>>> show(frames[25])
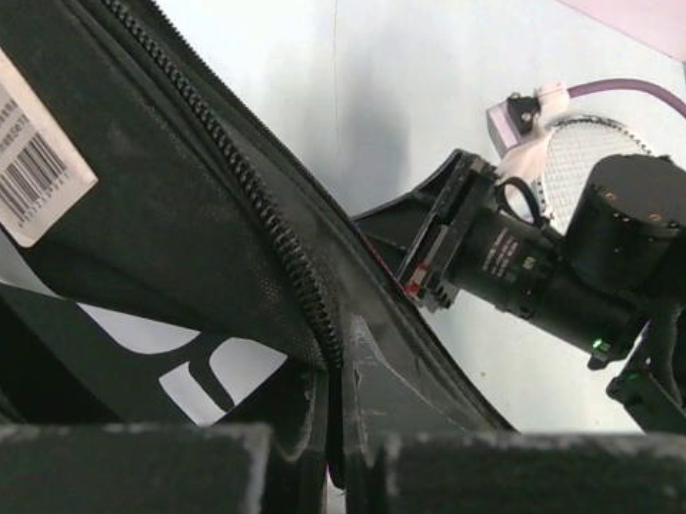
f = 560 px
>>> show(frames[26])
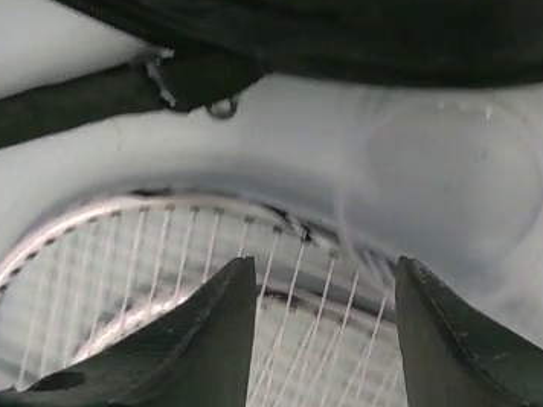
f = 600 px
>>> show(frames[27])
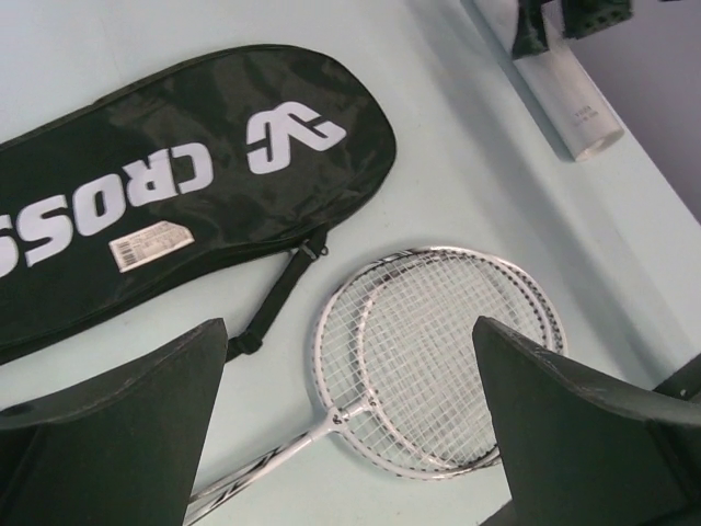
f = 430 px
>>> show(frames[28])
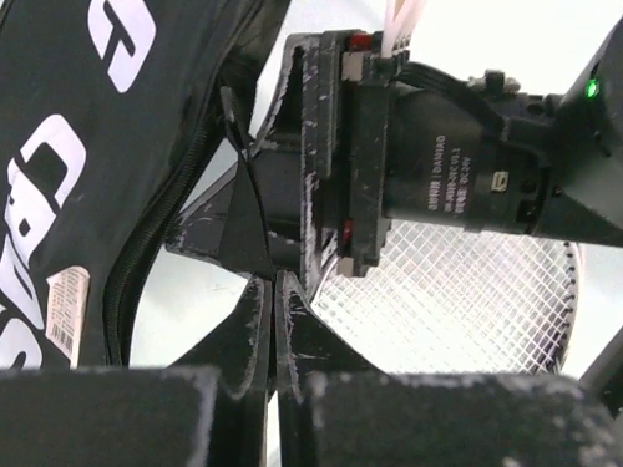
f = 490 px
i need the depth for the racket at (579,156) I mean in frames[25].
24.0 inches

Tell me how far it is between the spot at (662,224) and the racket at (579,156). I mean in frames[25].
15.2 inches

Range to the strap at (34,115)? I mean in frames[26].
8.6 inches

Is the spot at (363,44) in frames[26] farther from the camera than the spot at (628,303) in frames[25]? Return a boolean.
false

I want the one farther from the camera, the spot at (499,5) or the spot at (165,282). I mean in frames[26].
the spot at (165,282)

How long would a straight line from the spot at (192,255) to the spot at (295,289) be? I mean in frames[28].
4.4 inches

